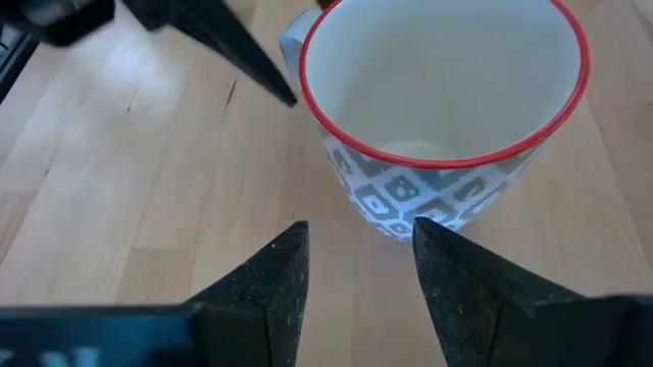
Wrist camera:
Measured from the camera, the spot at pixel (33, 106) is 11.5 inches away.
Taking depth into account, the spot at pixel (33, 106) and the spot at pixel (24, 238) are 5.3 inches apart.
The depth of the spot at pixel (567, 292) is 2.4 inches.
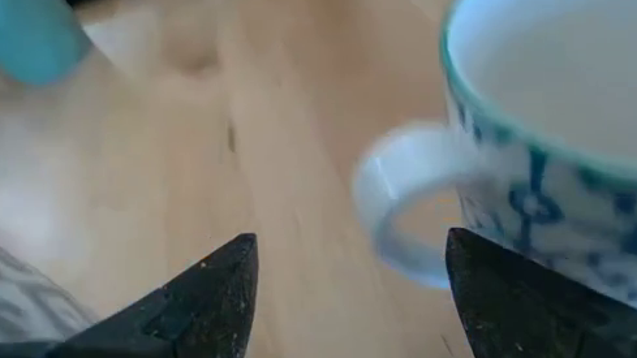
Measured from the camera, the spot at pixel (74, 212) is 9.7 inches away.
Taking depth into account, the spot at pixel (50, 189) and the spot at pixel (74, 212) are 1.4 inches apart.
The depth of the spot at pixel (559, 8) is 4.2 inches.
